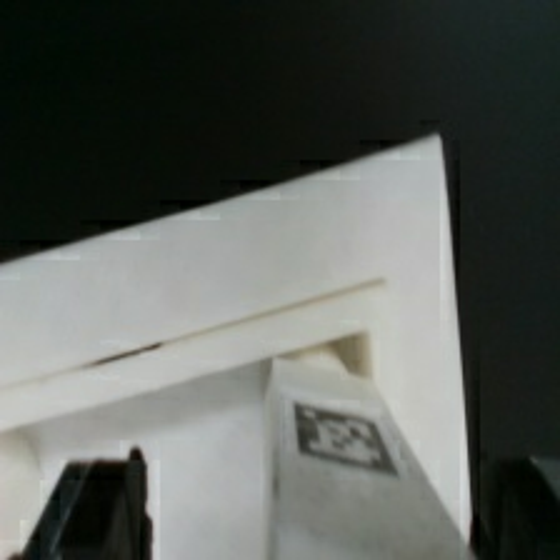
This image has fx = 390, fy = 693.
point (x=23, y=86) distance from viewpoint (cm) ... 14.1
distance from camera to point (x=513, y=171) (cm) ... 14.6
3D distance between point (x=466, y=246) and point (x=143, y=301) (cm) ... 11.4
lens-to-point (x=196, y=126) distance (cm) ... 14.3
